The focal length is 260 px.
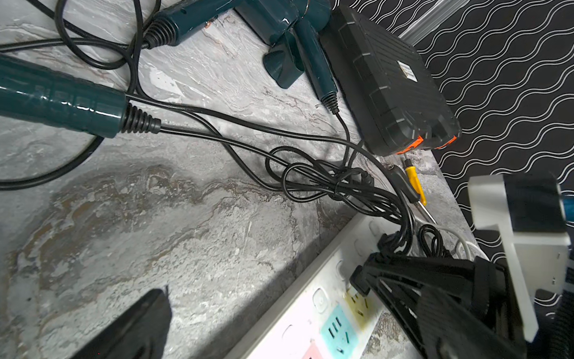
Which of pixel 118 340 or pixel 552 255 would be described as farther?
pixel 552 255

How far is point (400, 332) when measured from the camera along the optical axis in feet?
1.09

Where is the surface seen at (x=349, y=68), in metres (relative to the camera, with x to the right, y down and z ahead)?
(0.112, -0.186, 0.451)

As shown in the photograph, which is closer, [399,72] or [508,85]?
[399,72]

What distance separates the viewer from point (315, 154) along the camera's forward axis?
1.177 ft

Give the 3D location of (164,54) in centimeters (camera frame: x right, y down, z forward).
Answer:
(-12.6, -12.2, 26.8)

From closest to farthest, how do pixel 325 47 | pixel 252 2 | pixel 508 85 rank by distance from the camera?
1. pixel 252 2
2. pixel 325 47
3. pixel 508 85

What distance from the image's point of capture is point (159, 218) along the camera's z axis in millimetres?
209

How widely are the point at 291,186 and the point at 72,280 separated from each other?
196 millimetres

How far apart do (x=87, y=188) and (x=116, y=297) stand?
71 mm

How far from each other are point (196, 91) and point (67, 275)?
180 mm

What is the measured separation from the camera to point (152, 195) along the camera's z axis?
0.695 feet

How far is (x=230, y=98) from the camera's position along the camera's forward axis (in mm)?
302

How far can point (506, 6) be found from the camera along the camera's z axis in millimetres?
572

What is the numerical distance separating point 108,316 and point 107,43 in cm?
20.2

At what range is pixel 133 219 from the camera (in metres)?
0.20

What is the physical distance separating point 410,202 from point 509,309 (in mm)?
298

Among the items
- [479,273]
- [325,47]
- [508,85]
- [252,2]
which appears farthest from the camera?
[508,85]

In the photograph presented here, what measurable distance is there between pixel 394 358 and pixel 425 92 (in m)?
0.48

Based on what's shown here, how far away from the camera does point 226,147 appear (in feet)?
0.89

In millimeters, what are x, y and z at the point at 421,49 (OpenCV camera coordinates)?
(390, -354, 723)

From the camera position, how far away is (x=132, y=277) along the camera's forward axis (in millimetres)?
187

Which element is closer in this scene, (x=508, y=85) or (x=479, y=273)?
(x=479, y=273)
